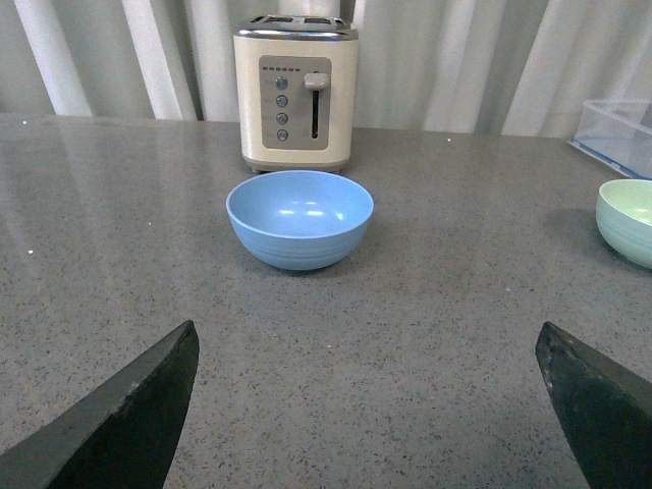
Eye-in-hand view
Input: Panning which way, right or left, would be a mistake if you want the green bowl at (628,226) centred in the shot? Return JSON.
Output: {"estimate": "left"}
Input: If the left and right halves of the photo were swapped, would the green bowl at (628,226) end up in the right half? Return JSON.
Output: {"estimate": "no"}
